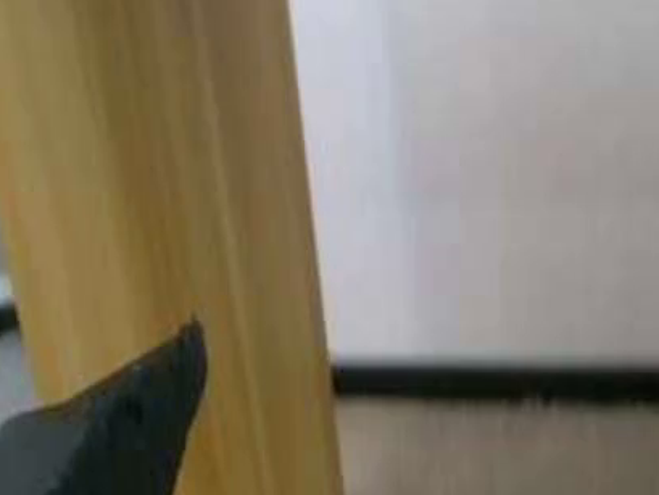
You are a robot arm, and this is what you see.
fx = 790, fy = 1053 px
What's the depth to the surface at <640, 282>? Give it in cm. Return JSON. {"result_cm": 98.4}
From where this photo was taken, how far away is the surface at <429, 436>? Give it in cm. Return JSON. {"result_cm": 104.6}
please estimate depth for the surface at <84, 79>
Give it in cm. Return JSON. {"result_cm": 51.1}
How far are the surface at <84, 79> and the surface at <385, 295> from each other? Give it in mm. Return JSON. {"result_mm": 666}
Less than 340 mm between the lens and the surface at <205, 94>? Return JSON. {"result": false}
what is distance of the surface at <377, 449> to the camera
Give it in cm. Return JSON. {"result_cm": 103.7}
